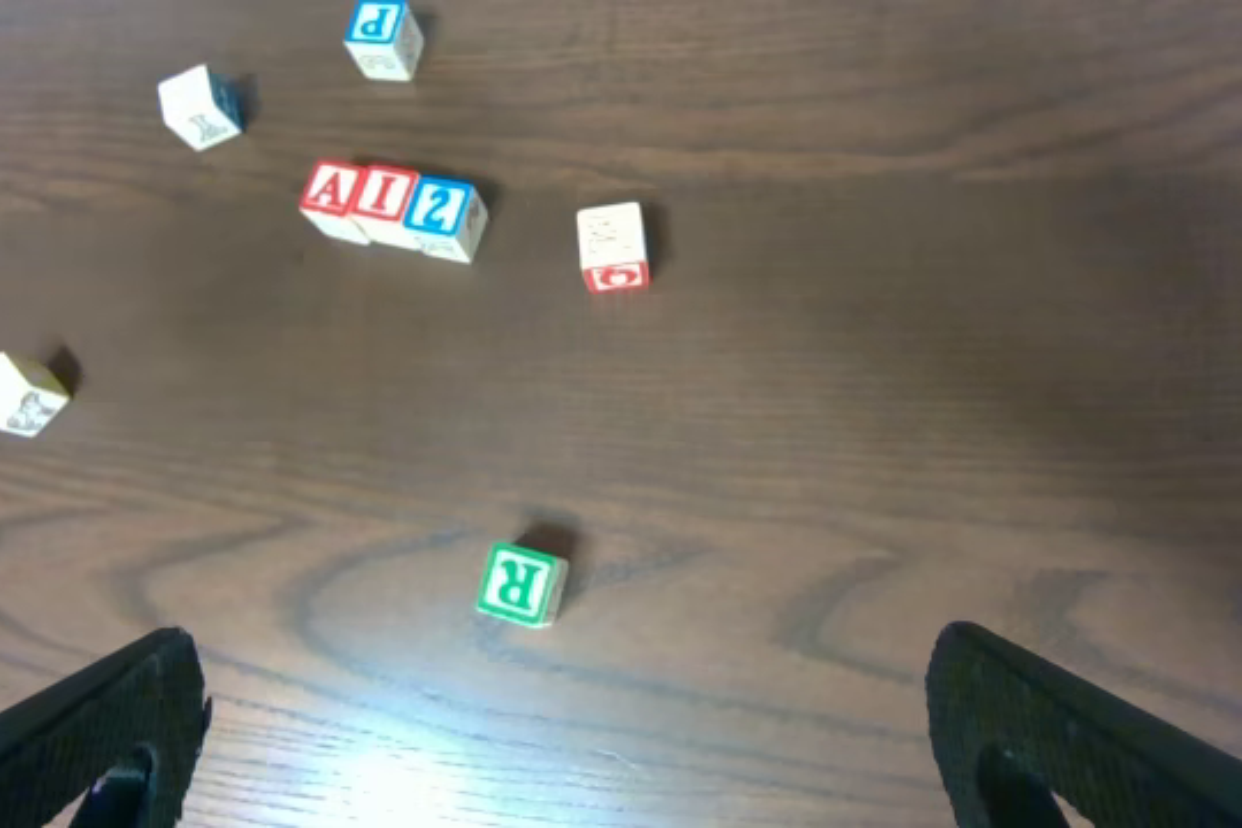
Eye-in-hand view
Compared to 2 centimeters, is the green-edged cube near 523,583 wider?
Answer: Yes.
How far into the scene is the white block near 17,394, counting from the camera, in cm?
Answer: Roughly 38.9 centimeters from the viewpoint.
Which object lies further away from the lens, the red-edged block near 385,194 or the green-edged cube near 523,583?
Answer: It's the red-edged block.
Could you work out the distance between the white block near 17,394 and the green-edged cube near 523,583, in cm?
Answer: Around 29.1 centimeters, point to point.
